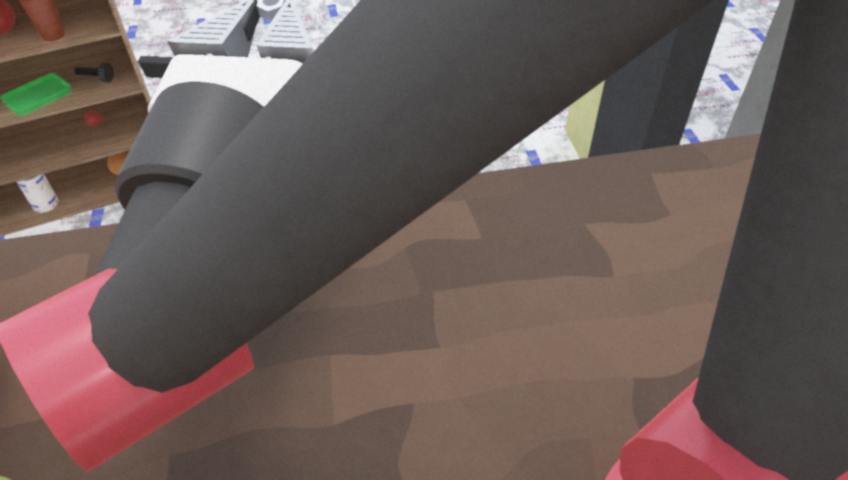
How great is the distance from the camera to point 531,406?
39.3 cm

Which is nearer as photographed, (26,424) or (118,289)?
(118,289)

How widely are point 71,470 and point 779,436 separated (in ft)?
1.150

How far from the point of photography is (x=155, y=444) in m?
0.380

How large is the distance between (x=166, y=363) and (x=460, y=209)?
0.963ft

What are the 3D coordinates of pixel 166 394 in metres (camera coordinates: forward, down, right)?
(0.269, 0.062, -0.103)

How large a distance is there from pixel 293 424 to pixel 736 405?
0.252m

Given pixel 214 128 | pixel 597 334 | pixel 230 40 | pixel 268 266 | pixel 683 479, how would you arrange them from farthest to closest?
pixel 597 334
pixel 230 40
pixel 214 128
pixel 683 479
pixel 268 266

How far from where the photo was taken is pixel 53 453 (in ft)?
1.238

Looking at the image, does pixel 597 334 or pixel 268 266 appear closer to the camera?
pixel 268 266

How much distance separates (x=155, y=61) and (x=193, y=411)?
0.202 meters

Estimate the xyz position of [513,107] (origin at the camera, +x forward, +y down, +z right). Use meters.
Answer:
(0.151, -0.030, 0.020)

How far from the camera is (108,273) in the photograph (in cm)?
28.0

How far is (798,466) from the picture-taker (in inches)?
8.38

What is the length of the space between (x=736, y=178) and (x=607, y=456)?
0.870 ft

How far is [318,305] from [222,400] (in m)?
0.085

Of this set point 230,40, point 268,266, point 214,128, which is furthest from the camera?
point 230,40

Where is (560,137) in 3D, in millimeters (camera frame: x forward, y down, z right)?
(2041, -310, 413)

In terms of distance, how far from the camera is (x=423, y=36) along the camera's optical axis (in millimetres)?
145

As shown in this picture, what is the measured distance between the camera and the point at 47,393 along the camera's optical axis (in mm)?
245

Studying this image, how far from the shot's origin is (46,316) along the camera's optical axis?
26.0 cm

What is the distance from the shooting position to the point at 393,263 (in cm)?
46.8

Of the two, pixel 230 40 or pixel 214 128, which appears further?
pixel 230 40
